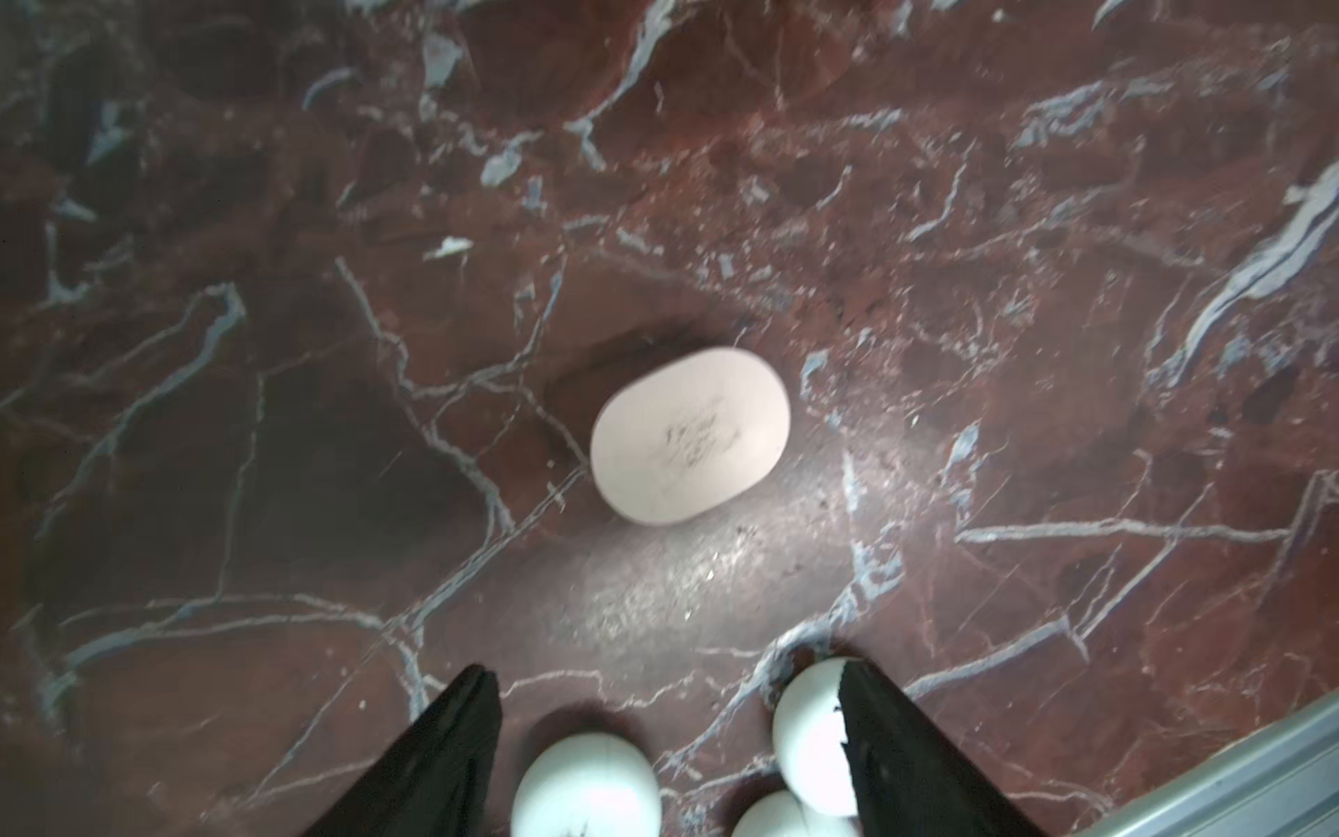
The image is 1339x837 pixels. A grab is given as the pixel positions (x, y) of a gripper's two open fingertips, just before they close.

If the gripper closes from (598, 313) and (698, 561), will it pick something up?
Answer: Yes

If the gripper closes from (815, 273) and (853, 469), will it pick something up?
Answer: No

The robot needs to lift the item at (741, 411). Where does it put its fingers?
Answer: [[642, 331], [721, 515]]

